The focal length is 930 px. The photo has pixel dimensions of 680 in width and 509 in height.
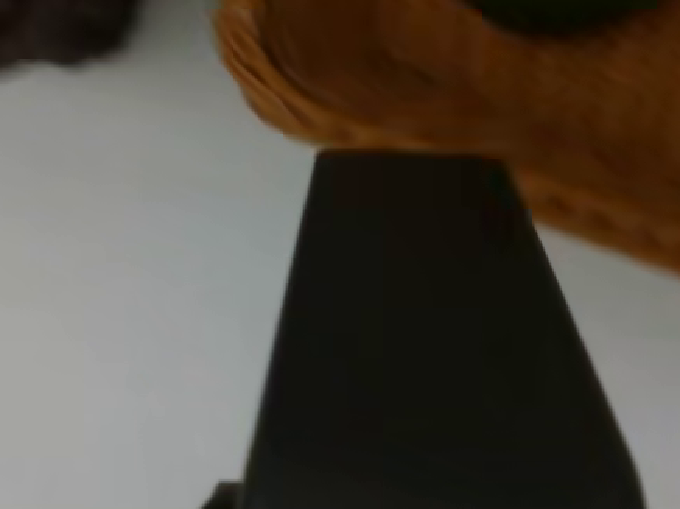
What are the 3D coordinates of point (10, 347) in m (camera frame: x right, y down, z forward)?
(-0.129, 0.037, 0.374)

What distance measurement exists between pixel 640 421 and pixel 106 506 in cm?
20.4

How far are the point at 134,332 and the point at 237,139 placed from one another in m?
0.084

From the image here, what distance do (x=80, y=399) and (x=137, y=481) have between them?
0.039 meters

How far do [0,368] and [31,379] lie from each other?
0.013 m

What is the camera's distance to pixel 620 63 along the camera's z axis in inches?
12.01

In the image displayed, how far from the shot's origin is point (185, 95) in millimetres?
362

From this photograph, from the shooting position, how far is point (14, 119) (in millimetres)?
378

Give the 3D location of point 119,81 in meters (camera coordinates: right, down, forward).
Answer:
(-0.084, -0.066, 0.368)

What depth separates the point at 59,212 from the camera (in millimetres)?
371

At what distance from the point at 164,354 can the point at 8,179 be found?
0.303 feet

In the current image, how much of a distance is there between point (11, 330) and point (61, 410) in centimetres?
3.7

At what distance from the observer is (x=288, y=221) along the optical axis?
1.164 ft

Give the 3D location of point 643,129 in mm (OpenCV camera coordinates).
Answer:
(98, -40, 303)

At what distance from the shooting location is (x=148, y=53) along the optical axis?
36.5cm

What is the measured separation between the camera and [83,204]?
1.212 feet

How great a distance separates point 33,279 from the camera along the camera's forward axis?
0.372 meters

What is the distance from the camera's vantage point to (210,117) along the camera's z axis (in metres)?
0.360
